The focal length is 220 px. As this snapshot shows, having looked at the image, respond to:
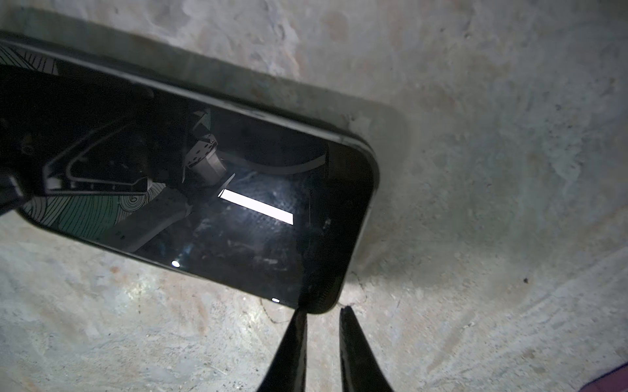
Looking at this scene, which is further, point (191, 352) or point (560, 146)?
point (191, 352)

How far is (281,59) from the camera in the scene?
78 millimetres

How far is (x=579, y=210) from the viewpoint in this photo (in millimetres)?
88

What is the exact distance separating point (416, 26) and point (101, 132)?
12.0 centimetres

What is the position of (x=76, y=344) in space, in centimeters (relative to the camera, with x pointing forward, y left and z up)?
(14.0, 15.6, -9.0)

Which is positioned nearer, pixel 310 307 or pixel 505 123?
pixel 505 123

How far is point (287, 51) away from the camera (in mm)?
78

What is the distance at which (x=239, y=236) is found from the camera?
96 mm

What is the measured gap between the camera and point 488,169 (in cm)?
8.5

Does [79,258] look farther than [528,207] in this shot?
Yes

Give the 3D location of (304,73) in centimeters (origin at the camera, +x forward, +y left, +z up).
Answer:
(7.9, 0.7, 4.0)

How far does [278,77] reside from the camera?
0.080 meters

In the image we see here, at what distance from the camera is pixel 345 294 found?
11.0 centimetres

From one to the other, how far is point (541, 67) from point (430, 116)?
36 mm

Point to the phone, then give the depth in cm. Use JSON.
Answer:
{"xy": [211, 190], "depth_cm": 9.0}

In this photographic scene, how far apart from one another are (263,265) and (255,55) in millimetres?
79

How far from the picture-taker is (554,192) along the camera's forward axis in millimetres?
86

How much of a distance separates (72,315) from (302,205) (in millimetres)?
161
